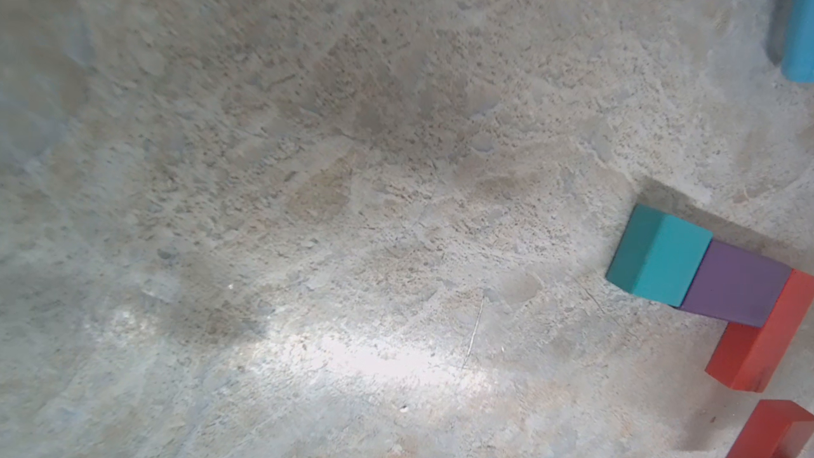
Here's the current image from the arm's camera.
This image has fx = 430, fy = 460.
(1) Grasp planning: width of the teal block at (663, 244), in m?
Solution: 0.03 m
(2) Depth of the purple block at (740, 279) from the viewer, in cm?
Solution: 17 cm
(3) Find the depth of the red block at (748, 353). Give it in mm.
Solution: 198 mm
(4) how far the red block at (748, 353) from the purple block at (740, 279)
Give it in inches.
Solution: 2 in
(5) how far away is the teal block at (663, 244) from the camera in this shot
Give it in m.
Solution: 0.15 m
